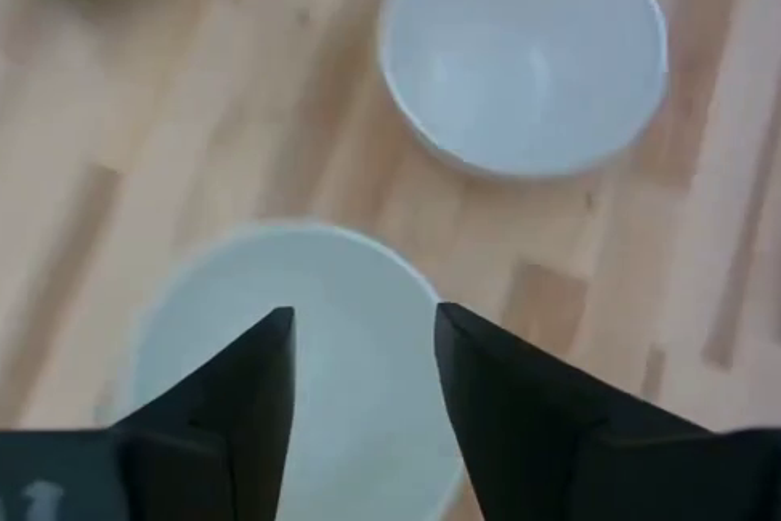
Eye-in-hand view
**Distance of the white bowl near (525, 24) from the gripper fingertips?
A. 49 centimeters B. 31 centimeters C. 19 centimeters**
B

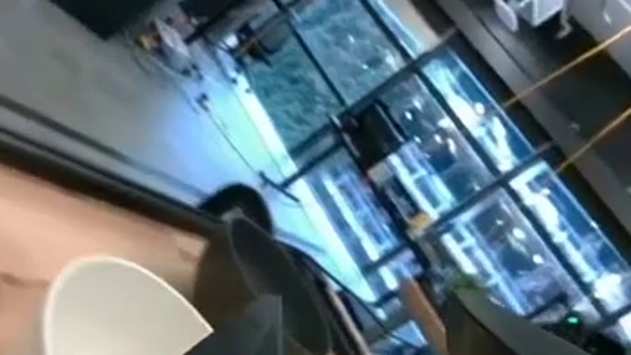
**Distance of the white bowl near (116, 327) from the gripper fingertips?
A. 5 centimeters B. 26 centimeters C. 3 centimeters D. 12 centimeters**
B

